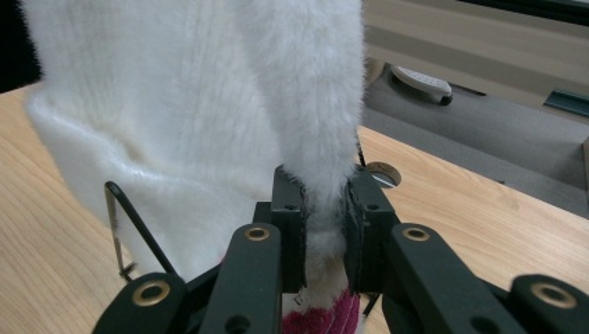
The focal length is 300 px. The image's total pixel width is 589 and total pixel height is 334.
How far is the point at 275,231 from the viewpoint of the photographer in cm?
7.3

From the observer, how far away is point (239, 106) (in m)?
0.126

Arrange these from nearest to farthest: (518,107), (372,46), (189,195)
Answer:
(189,195), (372,46), (518,107)

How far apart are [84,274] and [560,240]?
0.482 meters

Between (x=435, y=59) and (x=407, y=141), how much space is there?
388 mm

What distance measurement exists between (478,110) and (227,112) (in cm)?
192.1

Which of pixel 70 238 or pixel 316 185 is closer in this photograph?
pixel 316 185

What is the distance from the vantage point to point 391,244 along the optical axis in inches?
2.82

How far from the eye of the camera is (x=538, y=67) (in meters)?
1.049

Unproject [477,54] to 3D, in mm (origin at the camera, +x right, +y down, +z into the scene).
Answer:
(698, -428, 1136)

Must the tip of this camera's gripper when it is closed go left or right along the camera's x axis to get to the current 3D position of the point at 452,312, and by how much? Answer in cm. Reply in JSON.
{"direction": "right", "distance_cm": 1.6}

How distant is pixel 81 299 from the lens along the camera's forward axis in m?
0.251

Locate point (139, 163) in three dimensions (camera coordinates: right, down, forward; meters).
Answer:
(-0.085, -0.002, 0.166)

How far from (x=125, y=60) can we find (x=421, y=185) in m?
0.343

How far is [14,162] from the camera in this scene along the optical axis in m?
0.367

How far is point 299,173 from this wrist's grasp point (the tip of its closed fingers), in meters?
0.018

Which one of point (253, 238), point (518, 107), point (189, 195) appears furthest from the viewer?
point (518, 107)

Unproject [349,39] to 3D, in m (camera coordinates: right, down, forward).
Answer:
(0.015, -0.035, 0.082)

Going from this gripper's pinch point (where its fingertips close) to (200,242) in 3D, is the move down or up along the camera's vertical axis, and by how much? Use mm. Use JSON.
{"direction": "down", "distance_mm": 33}

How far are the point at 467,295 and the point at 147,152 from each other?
0.160 meters

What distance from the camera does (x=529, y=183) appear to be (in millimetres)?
1274

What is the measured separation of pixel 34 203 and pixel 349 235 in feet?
1.233

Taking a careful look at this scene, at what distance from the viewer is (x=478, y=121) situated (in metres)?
1.605

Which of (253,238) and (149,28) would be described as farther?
(149,28)

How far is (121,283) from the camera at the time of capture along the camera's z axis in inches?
10.39

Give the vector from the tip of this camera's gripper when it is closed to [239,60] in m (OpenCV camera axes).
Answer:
(-0.030, -0.049, 0.003)

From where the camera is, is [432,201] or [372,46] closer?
[432,201]
